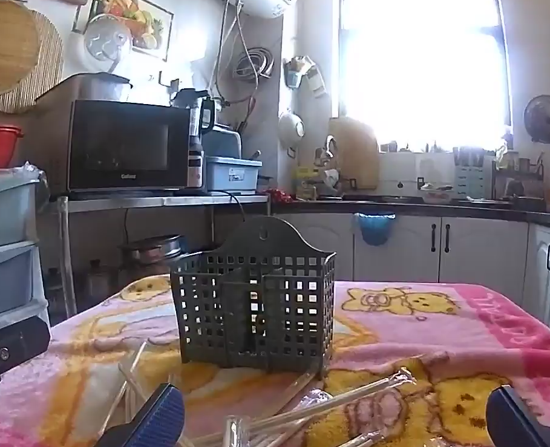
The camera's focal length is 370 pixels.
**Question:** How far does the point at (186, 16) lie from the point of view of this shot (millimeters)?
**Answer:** 1759 mm

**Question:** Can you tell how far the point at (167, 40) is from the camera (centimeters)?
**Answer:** 167.3 cm

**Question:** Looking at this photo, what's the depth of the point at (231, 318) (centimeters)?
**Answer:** 38.7 cm

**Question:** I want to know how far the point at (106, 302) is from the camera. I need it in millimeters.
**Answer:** 695 mm

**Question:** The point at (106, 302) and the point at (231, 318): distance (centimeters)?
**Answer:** 43.3 cm

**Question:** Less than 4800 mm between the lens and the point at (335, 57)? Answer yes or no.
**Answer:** yes

